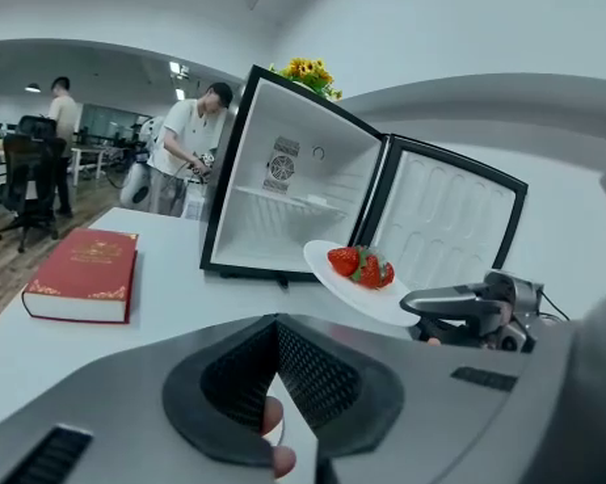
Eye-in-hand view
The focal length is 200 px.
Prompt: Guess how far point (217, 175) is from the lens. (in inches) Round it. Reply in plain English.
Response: In this image, the depth of point (217, 175) is roughly 15 inches.

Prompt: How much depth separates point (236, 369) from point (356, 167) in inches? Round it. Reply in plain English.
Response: The range offset of point (356, 167) beyond point (236, 369) is 20 inches.

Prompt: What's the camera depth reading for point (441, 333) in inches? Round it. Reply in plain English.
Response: The image puts point (441, 333) at a depth of 7 inches.

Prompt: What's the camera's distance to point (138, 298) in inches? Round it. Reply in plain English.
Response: Point (138, 298) sits 12 inches from the camera.

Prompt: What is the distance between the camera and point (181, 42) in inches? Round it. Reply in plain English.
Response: The camera sees point (181, 42) at a depth of 53 inches.

